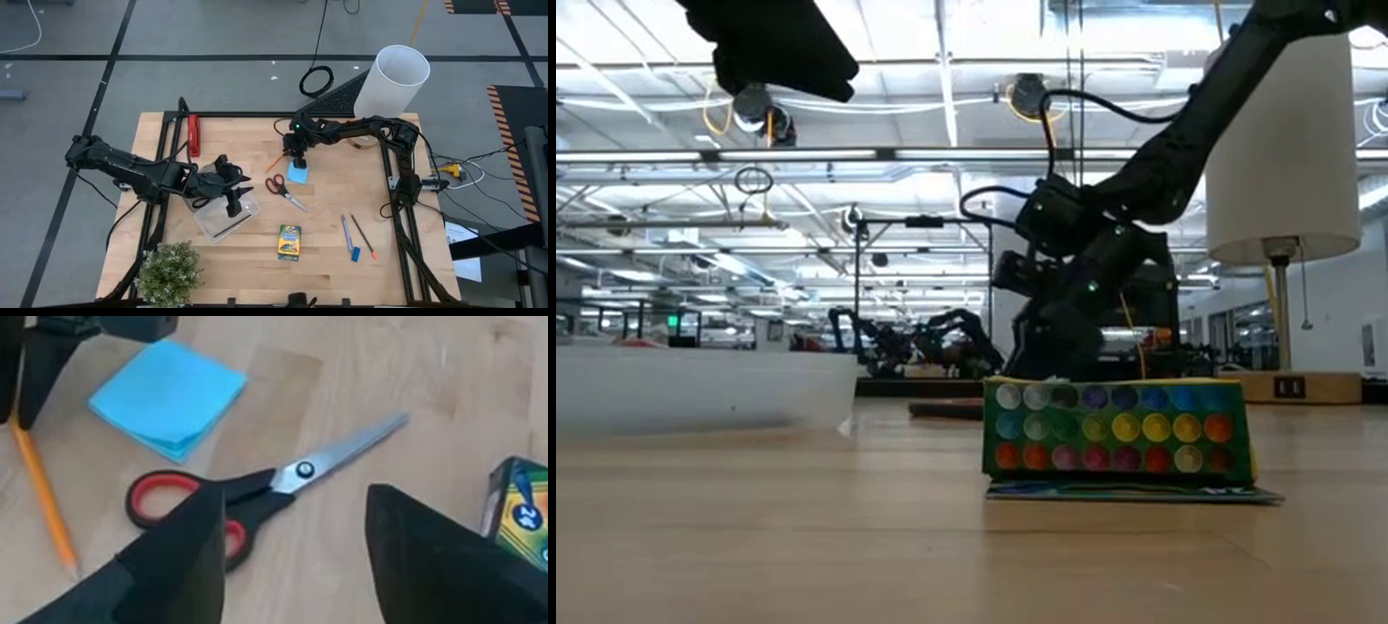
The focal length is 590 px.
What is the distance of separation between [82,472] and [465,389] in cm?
25.7

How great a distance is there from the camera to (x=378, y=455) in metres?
0.367

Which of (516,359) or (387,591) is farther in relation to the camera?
(516,359)

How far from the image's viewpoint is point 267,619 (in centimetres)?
31.5

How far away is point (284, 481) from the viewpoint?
0.350 metres

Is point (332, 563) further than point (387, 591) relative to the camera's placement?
Yes

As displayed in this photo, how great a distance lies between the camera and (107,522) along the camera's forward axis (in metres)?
0.340

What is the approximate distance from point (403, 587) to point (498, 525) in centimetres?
24.9

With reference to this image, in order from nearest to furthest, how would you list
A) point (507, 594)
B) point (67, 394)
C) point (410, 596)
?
point (507, 594)
point (410, 596)
point (67, 394)

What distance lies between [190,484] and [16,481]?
10.7cm

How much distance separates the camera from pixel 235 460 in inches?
14.29

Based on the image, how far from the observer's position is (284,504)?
1.124 ft

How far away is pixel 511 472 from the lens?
1.098ft

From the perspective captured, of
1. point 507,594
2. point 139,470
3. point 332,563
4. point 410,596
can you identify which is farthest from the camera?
point 139,470

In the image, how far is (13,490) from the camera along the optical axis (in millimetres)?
348

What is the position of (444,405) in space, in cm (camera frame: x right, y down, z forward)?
(11.2, -4.3, 38.9)

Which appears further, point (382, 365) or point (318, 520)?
point (382, 365)

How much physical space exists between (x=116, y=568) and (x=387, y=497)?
0.162 ft

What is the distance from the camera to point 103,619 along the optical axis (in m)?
0.061

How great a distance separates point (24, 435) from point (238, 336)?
16.1 centimetres

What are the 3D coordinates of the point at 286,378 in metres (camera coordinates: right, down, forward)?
(0.008, -0.063, 0.396)

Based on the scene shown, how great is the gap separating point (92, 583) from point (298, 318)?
0.379m

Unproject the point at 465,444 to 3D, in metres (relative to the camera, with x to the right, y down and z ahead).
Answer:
(0.120, -0.016, 0.374)
